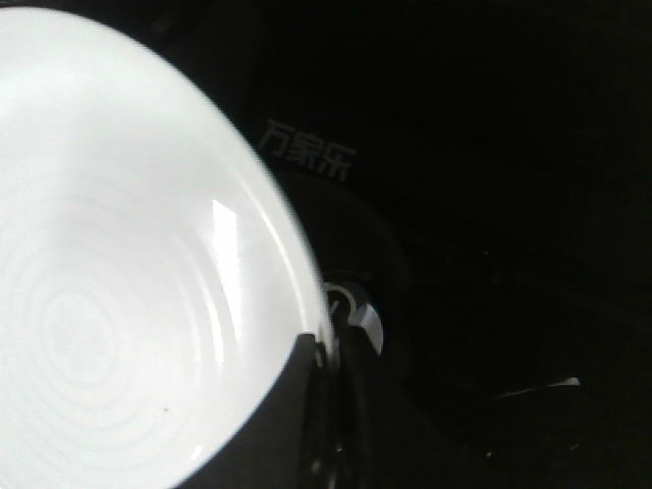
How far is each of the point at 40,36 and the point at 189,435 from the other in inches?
4.24

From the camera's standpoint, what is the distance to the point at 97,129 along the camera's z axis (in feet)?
0.429

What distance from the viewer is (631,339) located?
18.1 centimetres

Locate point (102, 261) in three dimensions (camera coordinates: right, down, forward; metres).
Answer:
(-0.059, 0.008, 0.136)

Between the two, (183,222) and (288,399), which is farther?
(183,222)

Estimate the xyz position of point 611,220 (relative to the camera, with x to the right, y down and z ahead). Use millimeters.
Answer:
(106, -4, 186)

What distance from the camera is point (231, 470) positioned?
63mm

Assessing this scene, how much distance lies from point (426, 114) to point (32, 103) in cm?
13.8

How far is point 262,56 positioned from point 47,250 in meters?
0.128

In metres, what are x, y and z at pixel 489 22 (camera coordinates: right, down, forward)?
(0.065, -0.082, 0.199)

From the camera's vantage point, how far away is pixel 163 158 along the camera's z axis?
5.05 inches

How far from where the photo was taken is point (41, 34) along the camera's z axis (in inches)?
4.91

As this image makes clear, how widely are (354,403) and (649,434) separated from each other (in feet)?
0.508

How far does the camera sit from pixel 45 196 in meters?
0.138

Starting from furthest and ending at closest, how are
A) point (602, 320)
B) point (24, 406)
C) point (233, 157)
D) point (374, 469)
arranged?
point (602, 320) → point (24, 406) → point (233, 157) → point (374, 469)

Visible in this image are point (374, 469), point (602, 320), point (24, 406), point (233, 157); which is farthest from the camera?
point (602, 320)

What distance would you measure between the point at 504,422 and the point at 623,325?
0.055 m

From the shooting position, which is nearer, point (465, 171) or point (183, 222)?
point (183, 222)

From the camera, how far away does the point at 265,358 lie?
0.407 ft

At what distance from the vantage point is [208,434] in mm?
130

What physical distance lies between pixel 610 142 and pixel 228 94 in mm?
157

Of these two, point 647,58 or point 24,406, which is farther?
point 647,58

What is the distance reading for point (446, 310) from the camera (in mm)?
198
